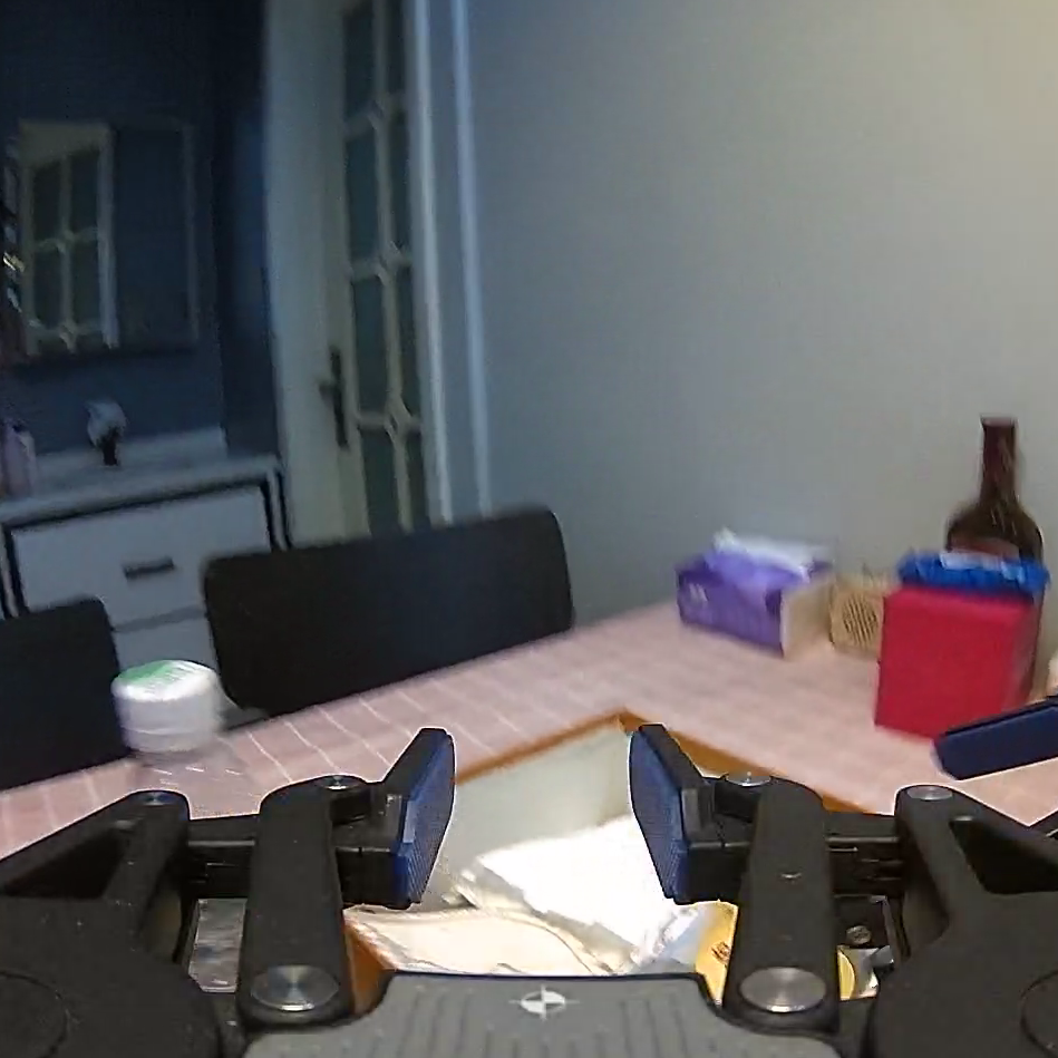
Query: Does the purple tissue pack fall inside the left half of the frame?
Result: no
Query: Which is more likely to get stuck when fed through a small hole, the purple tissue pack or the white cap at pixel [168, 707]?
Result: the purple tissue pack
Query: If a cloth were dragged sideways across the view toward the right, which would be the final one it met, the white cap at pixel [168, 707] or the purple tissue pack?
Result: the purple tissue pack
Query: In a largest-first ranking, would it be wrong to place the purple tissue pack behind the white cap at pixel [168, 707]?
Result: yes
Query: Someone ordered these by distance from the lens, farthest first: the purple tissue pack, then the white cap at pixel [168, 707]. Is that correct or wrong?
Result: correct
